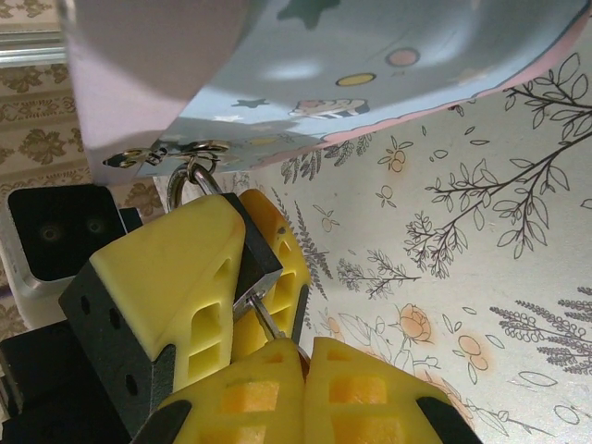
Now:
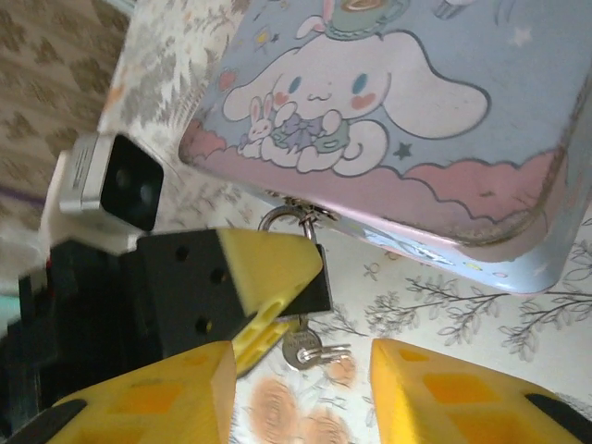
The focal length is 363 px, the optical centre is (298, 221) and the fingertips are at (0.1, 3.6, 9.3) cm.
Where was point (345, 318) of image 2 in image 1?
[390, 265]
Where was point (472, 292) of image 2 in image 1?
[515, 167]
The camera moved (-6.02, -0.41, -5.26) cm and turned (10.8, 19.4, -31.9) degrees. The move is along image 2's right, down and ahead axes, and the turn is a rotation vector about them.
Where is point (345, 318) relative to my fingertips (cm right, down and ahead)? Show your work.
Same point in image 1: (390, 265)
Lens distortion: small
Without the rotation = (390, 265) rotated by (-10.8, -19.4, 31.9) degrees = (215, 343)
Disparity in x = 215 − 345 = -130 px
Pixels from centre = 215 − 298 = -83 px
Depth = (focal length × move right − pixels from centre × move ahead) / disparity = (363 × (-6.02) − (-83) × (-5.26)) / (-130) = (-2185.26 − 436.58) / (-130) = -2621.84 / (-130) = 20.2 cm
Right of the camera = (x − centre x) × depth / focal length = (345 − 298) × 20.2 / 363 = 2.6 cm
Down from the camera = (y − centre y) × depth / focal length = (318 − 221) × 20.2 / 363 = 5.4 cm
From the fingertips = (right, down, depth) − fingertips = (2.6, 5.4, 20.2) − (0.1, 3.6, 9.3) = (2.5, 1.8, 10.9) cm
Is that point where the fingertips would close? no
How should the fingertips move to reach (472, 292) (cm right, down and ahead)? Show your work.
Same point in image 1: (515, 167)
Lens distortion: small
Without the rotation = (515, 167) rotated by (-10.8, -19.4, 31.9) degrees = (357, 313)
Disparity in x = 357 − 472 = -115 px
Pixels from centre = 357 − 298 = 59 px
Depth = (focal length × move right − pixels from centre × move ahead) / disparity = (363 × (-6.02) − 59 × (-5.26)) / (-115) = (-2185.26 − (-310.34)) / (-115) = -1874.92 / (-115) = 16.3 cm
Right of the camera = (x − centre x) × depth / focal length = (472 − 298) × 16.3 / 363 = 7.8 cm
Down from the camera = (y − centre y) × depth / focal length = (292 − 221) × 16.3 / 363 = 3.2 cm
From the fingertips = (right, down, depth) − fingertips = (7.8, 3.2, 16.3) − (0.1, 3.6, 9.3) = (7.7, -0.4, 7.0) cm
Is that point where the fingertips would close? no
